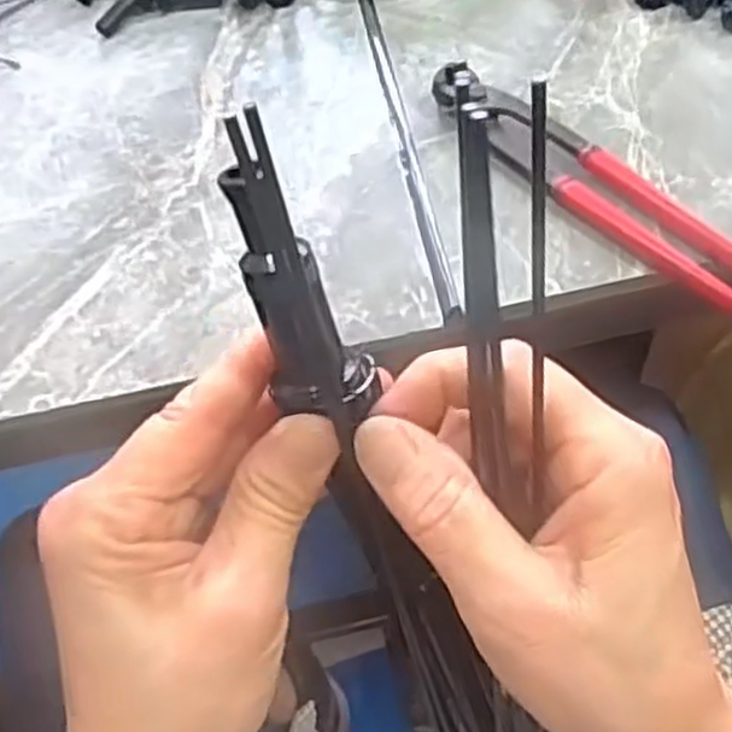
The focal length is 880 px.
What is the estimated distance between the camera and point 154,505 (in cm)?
23.2

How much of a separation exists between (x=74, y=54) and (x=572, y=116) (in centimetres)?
28.8

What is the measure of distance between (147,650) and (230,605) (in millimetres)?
22

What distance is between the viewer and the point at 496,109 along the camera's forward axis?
46.3 centimetres

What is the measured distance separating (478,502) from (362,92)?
0.333 meters

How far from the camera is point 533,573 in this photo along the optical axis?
0.216 metres

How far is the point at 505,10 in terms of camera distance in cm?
51.1

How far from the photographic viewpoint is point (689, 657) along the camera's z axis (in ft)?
0.709

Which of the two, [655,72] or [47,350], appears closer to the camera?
[47,350]

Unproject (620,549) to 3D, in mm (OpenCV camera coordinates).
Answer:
(64, 46, 214)

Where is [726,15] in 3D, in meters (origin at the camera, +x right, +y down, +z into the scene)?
(0.205, -0.198, 0.482)

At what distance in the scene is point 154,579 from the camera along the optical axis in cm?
23.5

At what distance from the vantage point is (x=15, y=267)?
46.0 centimetres

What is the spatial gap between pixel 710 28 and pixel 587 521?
0.384m

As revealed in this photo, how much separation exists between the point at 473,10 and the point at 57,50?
24.3cm

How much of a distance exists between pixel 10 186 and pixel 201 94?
4.45 inches

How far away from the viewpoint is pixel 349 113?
0.488 m

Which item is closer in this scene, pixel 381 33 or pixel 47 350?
pixel 47 350

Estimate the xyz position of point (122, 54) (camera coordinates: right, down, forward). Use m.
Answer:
(-0.138, -0.179, 0.527)

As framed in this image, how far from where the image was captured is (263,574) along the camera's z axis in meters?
0.235
